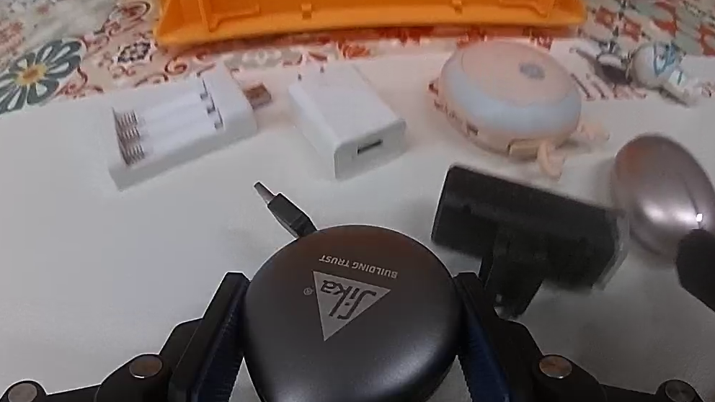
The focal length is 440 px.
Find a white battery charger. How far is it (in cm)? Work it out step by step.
Pixel: (348, 124)
Edge pixels: (308, 140), (376, 93)
Size in pixels = √((376 - 308)² + (140 - 93)²) = 83 px
True size ≈ 3.6 cm
Distance from the camera = focal length · true size / size in pixels = 440 · 3.6 / 83 = 19.1 cm
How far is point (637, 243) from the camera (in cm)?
16.2
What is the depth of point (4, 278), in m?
0.153
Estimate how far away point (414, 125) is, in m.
0.214
